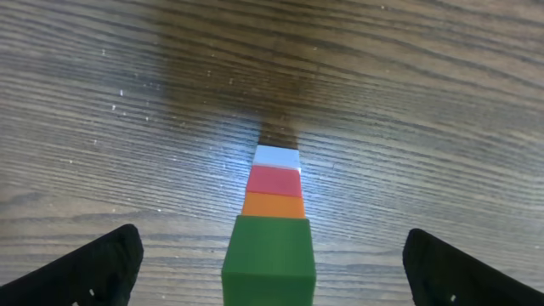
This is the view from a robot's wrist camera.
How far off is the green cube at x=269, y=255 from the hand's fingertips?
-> 1.0 centimeters.
